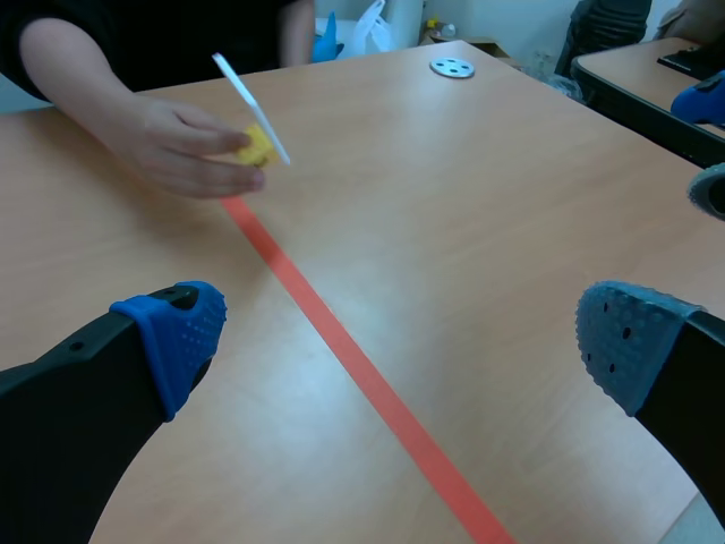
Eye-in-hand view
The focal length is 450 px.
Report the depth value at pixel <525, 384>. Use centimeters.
33.1 cm

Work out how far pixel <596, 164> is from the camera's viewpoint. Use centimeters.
54.2 cm

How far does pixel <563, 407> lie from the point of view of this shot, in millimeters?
323 mm

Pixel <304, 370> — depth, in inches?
12.6 in

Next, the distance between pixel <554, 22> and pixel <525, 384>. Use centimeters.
181.0 cm

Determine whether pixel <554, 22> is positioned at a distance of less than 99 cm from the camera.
No

